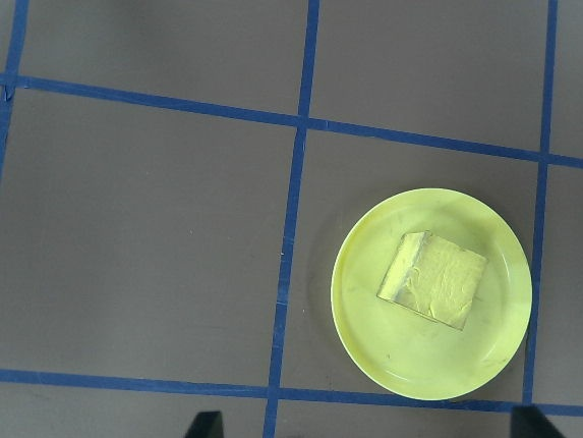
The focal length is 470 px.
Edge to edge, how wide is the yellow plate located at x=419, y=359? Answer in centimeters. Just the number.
18.3

